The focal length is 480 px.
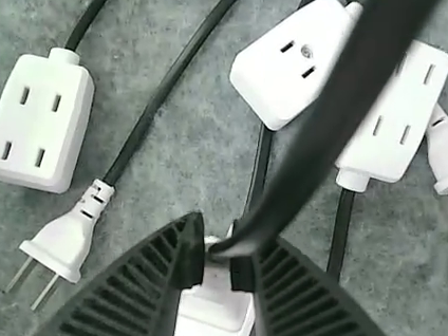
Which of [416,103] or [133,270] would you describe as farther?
[416,103]

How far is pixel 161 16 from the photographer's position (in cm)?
20.8

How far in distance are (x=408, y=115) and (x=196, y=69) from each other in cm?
8.9

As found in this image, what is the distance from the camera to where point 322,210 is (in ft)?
0.609

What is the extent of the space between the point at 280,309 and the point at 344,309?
1.3 cm

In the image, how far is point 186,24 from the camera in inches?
8.09

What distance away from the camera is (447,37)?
0.190 meters

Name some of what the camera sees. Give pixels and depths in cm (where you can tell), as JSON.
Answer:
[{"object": "strip outlet", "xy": [395, 116], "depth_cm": 16.5}, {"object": "four-slot outlet", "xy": [36, 121], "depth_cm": 18.5}, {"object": "small outlet", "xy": [212, 335]}, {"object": "wedge outlet", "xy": [311, 58], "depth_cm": 17.1}]

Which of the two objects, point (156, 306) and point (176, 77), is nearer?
point (156, 306)

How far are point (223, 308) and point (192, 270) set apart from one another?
2.1 centimetres

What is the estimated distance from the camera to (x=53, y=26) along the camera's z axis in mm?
214

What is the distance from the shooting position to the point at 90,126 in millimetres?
205

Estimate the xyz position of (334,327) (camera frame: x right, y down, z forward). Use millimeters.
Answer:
(21, 30, 90)

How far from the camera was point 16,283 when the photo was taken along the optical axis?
7.77 inches

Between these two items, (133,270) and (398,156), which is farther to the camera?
(398,156)

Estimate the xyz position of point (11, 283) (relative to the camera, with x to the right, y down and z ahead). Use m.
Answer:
(-0.083, 0.046, 0.196)

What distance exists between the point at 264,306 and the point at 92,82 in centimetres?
13.4

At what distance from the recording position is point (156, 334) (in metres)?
0.092
